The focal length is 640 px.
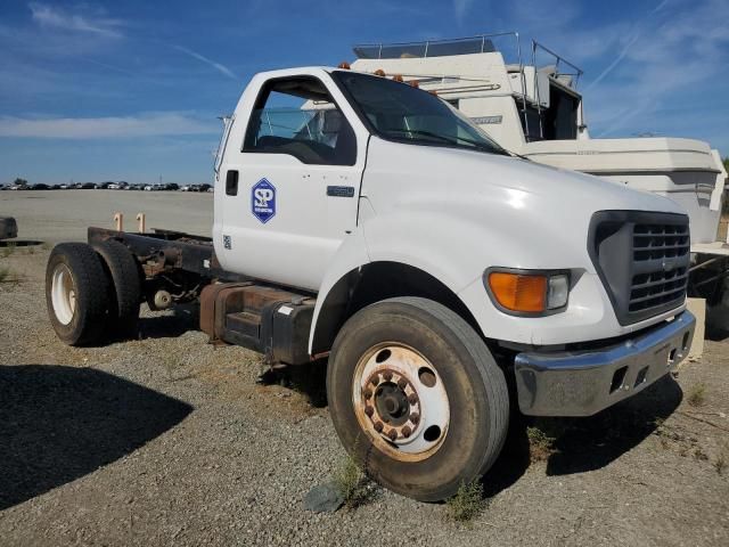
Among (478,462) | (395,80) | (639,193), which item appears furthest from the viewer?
(395,80)

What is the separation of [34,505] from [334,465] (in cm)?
156

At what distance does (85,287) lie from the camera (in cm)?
573

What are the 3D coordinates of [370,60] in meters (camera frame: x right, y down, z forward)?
(0.09, -2.99, 9.06)

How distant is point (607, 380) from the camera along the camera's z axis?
9.80ft

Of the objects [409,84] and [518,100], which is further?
[518,100]

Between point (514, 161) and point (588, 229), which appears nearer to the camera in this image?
point (588, 229)

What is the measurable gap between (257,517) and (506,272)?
1701mm

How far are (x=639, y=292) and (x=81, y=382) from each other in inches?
162

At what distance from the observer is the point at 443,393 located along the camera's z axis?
10.5ft

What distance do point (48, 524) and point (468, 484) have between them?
2.01 m

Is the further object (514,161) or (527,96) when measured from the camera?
(527,96)

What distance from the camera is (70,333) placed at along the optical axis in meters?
6.04

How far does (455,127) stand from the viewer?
451 cm

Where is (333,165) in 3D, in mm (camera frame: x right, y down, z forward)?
(-198, -680, 4070)

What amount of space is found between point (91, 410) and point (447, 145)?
303 centimetres

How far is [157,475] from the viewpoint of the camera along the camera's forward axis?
356cm

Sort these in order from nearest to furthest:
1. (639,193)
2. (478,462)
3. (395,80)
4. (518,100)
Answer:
(478,462) → (639,193) → (395,80) → (518,100)

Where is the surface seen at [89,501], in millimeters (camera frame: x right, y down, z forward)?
(-1393, 1156, 3262)

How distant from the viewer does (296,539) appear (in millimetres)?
3012

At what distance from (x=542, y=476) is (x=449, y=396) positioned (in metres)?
1.02

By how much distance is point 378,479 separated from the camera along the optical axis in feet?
11.3

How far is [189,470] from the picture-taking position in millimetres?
3650
